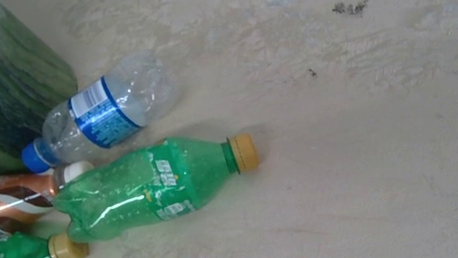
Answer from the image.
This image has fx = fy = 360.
Viewing this photo upside down, on which side of the green bottle at [165, 181] does the brown bottle at [0, 205] appear: left or right? right
Which side of the green bottle at [165, 181], right or left in the camera view, faces away from the brown bottle at [0, 205]? right
